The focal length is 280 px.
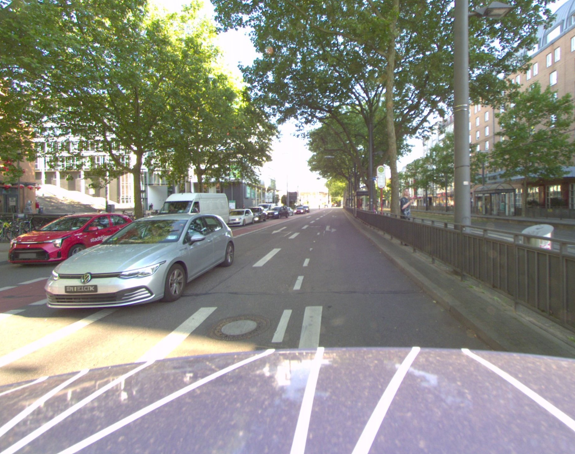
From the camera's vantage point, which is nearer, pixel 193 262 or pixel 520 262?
pixel 520 262

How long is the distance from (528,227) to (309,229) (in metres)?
14.8

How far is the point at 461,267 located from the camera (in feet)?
15.0

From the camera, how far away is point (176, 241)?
242 inches

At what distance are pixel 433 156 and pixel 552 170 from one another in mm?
23800

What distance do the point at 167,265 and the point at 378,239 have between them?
8.34m

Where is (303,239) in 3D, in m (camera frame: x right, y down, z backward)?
(0.82, 0.60, -13.72)

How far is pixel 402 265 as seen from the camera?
21.8ft

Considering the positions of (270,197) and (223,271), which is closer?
(223,271)

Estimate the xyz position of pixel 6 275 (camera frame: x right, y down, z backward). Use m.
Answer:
(-7.52, 1.27, -8.75)

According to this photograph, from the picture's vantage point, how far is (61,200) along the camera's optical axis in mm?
55239

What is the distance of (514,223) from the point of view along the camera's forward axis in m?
19.2

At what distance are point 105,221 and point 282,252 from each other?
6191 mm

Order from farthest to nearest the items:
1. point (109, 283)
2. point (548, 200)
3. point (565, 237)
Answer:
1. point (548, 200)
2. point (565, 237)
3. point (109, 283)

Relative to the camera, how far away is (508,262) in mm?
3301

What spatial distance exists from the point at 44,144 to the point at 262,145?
17108 mm

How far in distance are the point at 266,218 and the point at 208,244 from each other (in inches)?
998

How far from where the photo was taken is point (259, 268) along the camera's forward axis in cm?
785

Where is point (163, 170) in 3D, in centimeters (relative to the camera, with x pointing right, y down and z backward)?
(-1400, -647, -3378)

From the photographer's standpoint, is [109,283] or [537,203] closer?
[109,283]

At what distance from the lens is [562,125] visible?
61.1 ft

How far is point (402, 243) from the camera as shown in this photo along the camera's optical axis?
857 cm

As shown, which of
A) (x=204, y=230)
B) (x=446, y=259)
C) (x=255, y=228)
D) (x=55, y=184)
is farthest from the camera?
(x=55, y=184)
